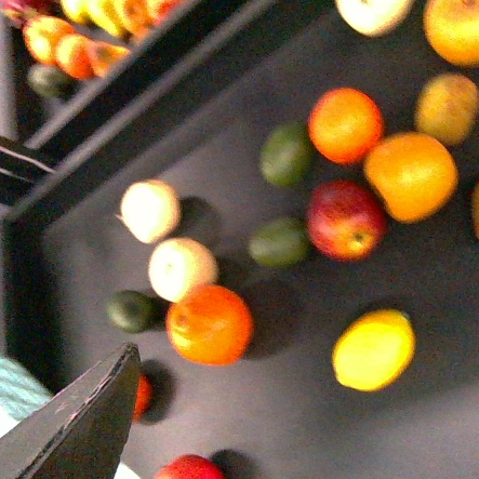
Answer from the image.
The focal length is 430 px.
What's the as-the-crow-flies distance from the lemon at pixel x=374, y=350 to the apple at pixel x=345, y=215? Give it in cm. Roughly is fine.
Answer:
13 cm
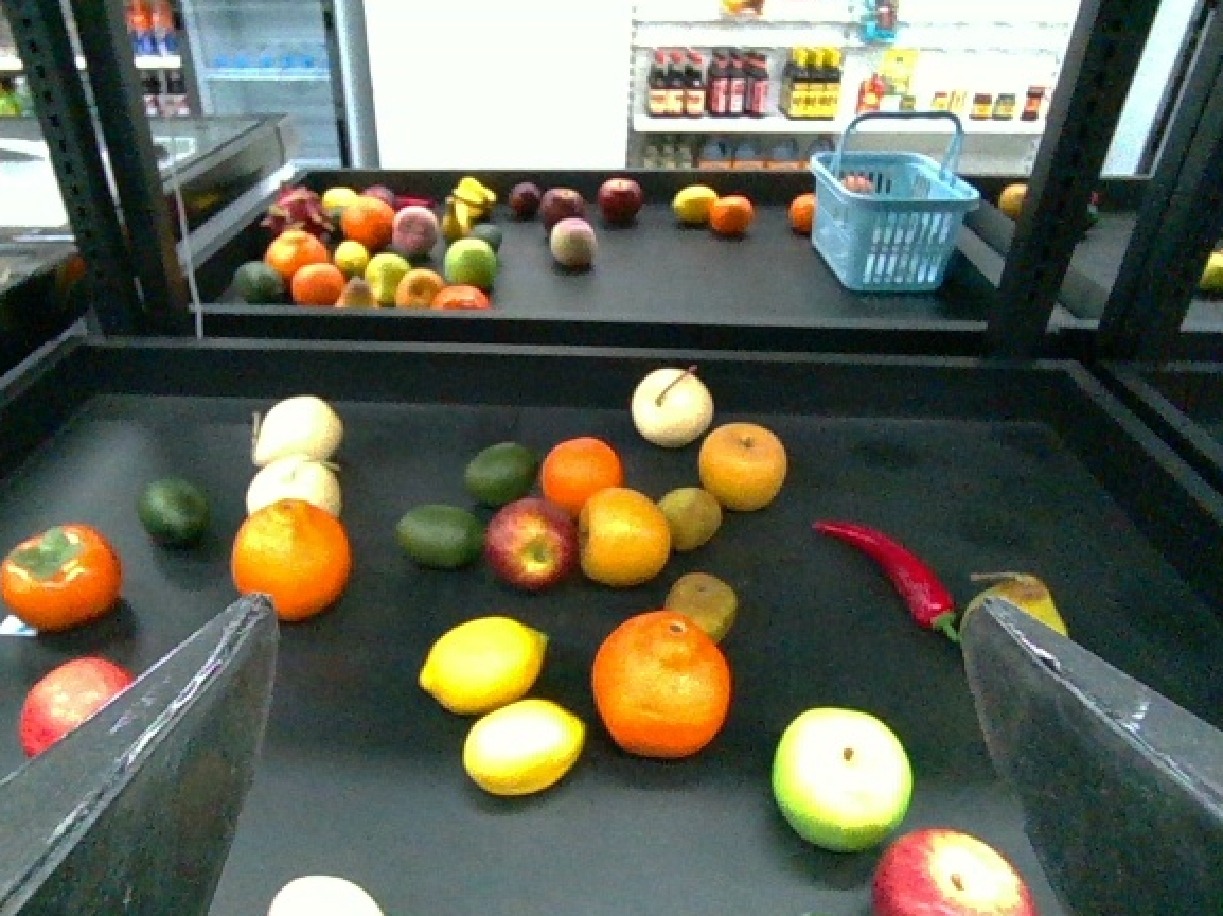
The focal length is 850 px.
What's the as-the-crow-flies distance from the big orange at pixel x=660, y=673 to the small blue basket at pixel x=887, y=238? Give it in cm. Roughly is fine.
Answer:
122 cm
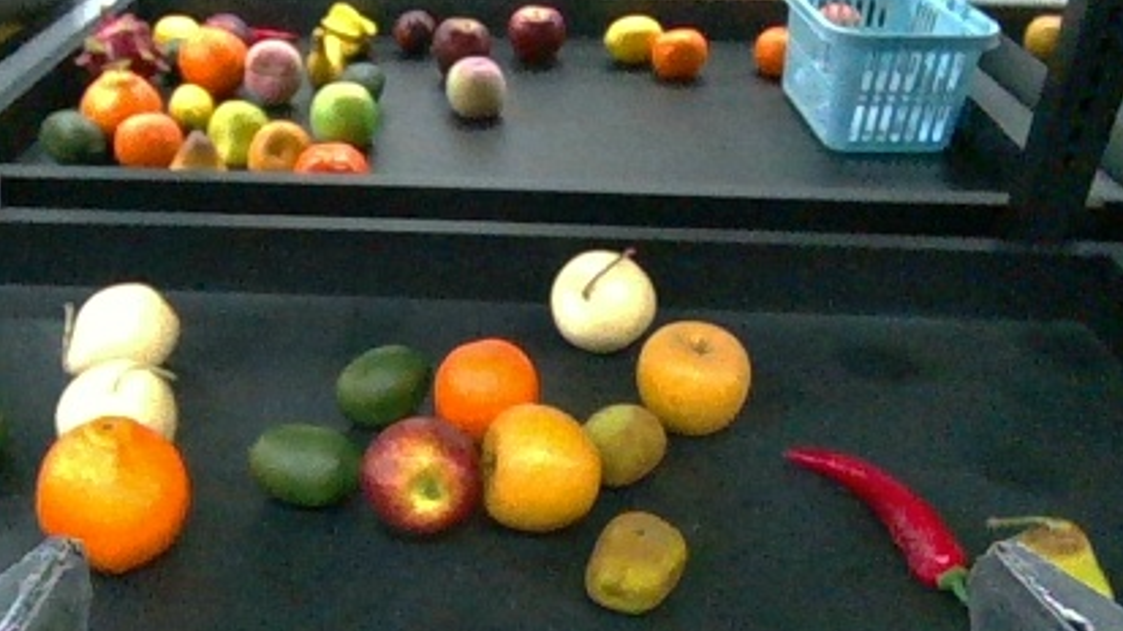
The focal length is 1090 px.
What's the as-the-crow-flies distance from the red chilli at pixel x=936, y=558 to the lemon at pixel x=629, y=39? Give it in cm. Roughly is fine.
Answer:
149 cm
